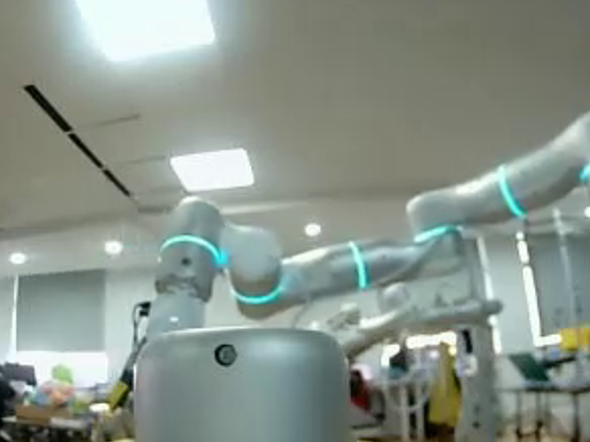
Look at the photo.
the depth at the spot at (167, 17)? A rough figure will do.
Estimated at 186 centimeters.
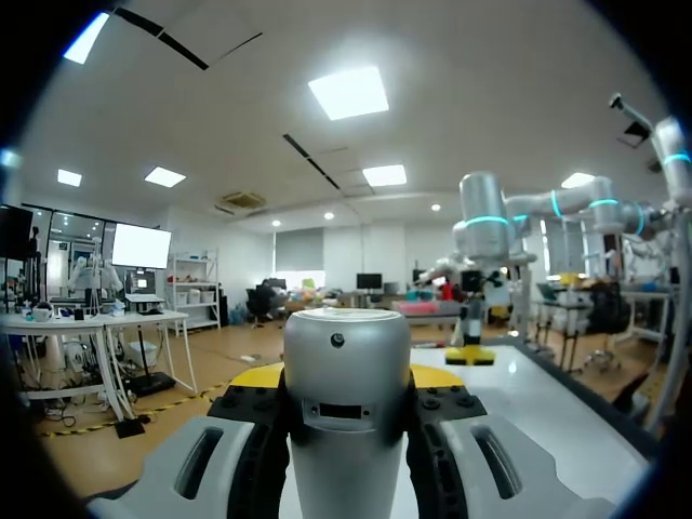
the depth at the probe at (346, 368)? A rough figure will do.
Estimated at 7 centimeters.
